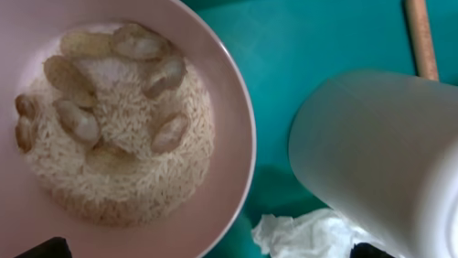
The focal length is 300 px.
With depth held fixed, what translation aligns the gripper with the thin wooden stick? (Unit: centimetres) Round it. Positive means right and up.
10, 6
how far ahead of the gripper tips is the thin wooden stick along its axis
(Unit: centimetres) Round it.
8
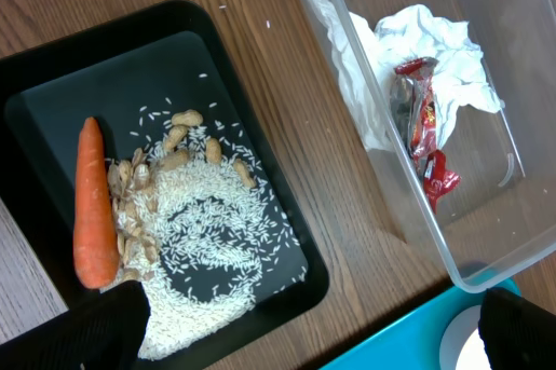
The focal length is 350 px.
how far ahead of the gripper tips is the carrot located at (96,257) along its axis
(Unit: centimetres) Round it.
14
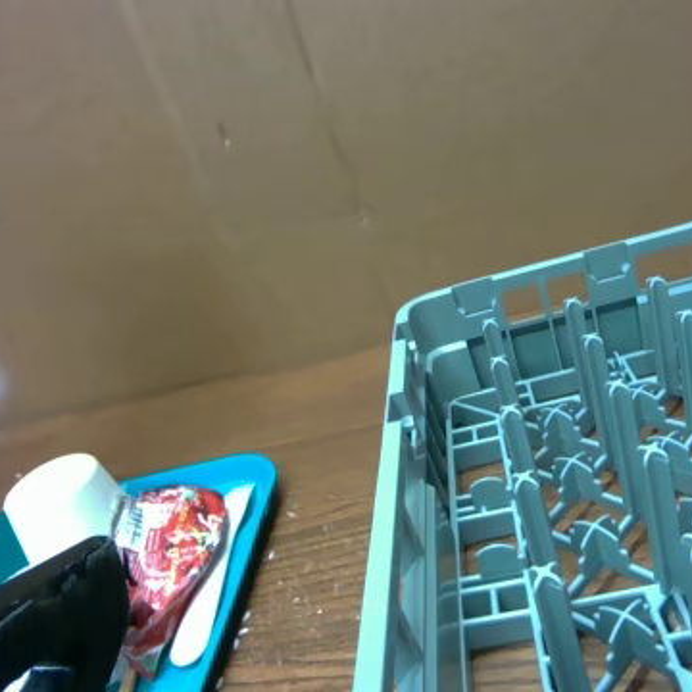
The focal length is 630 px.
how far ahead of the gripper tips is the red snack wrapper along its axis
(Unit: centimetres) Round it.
23
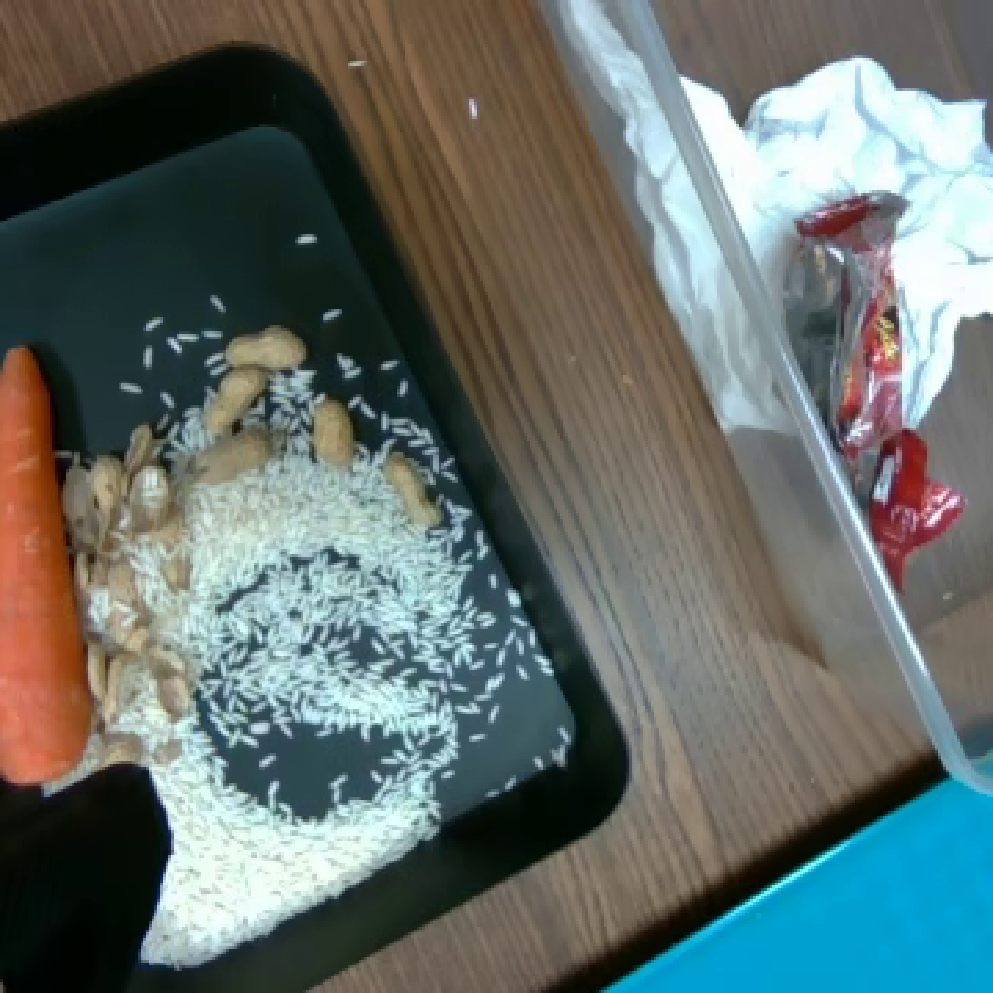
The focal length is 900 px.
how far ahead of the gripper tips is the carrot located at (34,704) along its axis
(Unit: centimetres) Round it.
14
